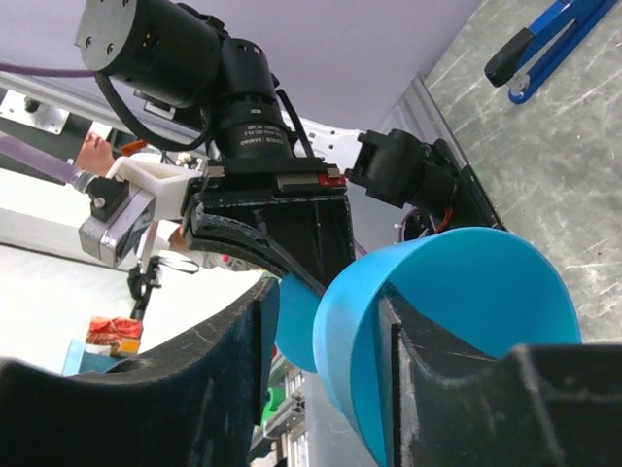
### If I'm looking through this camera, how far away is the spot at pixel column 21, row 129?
roughly 907 mm

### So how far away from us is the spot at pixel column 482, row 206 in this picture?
roughly 500 mm

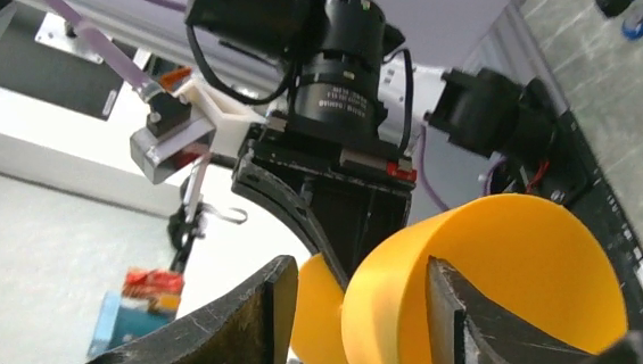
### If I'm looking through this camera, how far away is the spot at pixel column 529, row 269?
roughly 152 mm

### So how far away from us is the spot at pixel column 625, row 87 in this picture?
roughly 476 mm

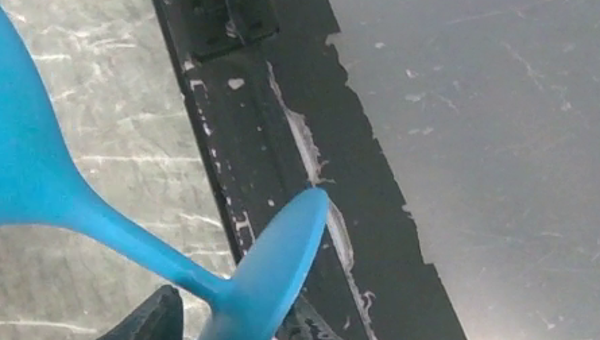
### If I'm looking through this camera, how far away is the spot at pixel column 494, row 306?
roughly 363 mm

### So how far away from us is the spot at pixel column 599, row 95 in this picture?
roughly 419 mm

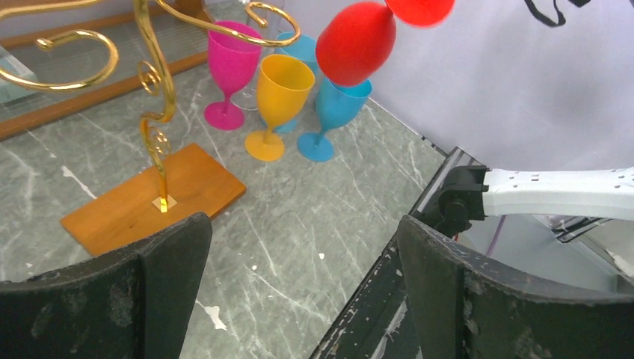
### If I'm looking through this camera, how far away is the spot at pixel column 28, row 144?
roughly 455 mm

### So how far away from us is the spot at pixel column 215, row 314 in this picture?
roughly 406 mm

